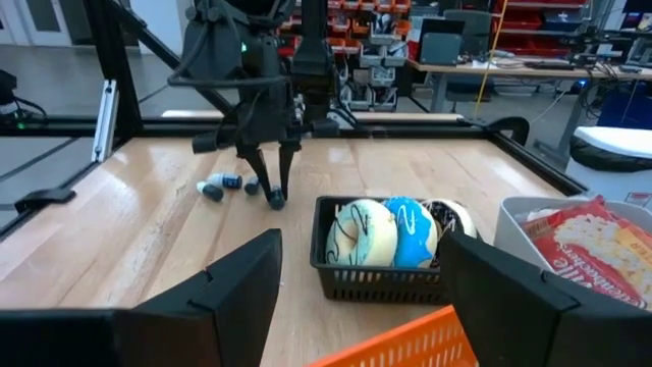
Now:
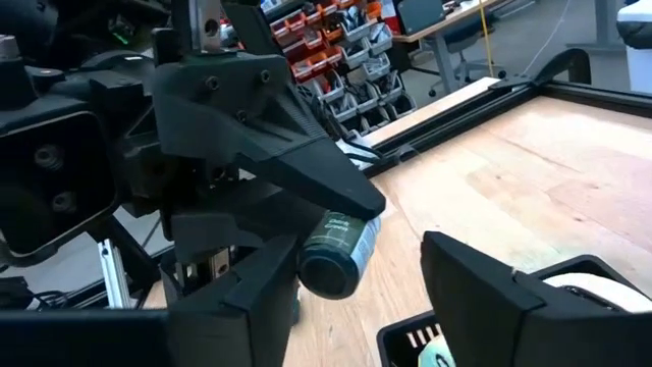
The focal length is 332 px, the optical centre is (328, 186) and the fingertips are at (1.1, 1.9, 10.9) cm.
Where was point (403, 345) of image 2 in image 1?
[332, 210]
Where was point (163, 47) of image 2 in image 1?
out of view
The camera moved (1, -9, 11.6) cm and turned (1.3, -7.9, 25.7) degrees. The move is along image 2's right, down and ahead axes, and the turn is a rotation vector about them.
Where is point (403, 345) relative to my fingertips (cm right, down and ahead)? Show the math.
Match in image 1: (332, 210)
Lens distortion: small
Corrected for the turn = (332, 210) rotated by (-1.3, 7.9, -25.7) degrees = (389, 203)
Parallax in y = 203 - 345 = -142 px
Pixels from centre = 203 - 186 = 17 px
Depth = (focal length * move down - pixels from centre * move ahead) / parallax = (332 * (-9) - 17 * 11.6) / (-142) = (-2988 - 197.2) / (-142) = -3185.2 / (-142) = 22.4 cm
Right of the camera = (x - centre x) * depth / focal length = (403 - 328) * 22.4 / 332 = 5.1 cm
Down from the camera = (y - centre y) * depth / focal length = (345 - 186) * 22.4 / 332 = 10.7 cm
Offset = (right, down, depth) - fingertips = (5.1, 10.7, 22.4) - (1.1, 1.9, 10.9) = (4.0, 8.8, 11.5) cm
Would the fingertips close on that exact spot? no
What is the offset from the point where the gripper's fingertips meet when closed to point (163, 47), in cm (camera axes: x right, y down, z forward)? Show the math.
Match in image 1: out of view, so can't triangulate
Estimated depth ≈ 11.0 cm
Right of the camera = (x - centre x) * depth / focal length = (163 - 328) * 11.0 / 332 = -5.5 cm
Down from the camera = (y - centre y) * depth / focal length = (47 - 186) * 11.0 / 332 = -4.6 cm
Offset = (right, down, depth) - fingertips = (-5.5, -4.6, 11.0) - (1.1, 1.9, 10.9) = (-6.6, -6.5, 0.1) cm
Would the fingertips close on that exact spot? no
